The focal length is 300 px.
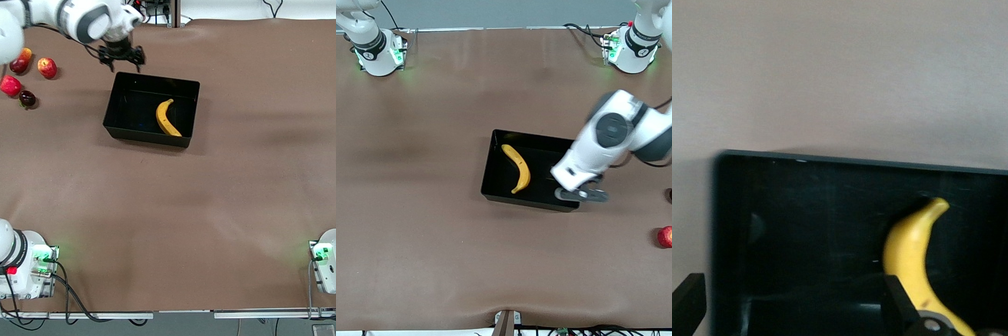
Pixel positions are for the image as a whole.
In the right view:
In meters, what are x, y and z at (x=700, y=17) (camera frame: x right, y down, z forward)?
(-0.137, -0.149, 0.285)

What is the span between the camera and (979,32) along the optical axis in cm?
32.5

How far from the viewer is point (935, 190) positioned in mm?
340

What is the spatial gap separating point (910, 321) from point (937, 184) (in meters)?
0.24

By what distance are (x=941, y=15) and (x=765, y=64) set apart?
0.19 meters

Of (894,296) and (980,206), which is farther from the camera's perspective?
(980,206)

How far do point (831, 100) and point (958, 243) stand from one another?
21.7cm

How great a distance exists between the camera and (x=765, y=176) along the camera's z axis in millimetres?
313

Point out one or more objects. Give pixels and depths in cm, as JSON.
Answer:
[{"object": "banana", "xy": [918, 260], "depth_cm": 30.8}, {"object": "bare worktop", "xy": [794, 67], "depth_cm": 30.4}, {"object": "box", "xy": [794, 244], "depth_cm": 32.7}]

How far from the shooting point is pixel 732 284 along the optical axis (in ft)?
1.06

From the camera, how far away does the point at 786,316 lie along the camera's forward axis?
1.103 feet

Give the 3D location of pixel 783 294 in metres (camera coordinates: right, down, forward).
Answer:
(-0.065, 0.145, 0.332)

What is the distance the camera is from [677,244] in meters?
0.31

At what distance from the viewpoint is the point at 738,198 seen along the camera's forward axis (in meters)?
0.31

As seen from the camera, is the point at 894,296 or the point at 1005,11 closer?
the point at 894,296

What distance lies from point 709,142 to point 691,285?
0.20m

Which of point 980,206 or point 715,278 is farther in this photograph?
point 980,206

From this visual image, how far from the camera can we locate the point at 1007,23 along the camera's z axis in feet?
1.07
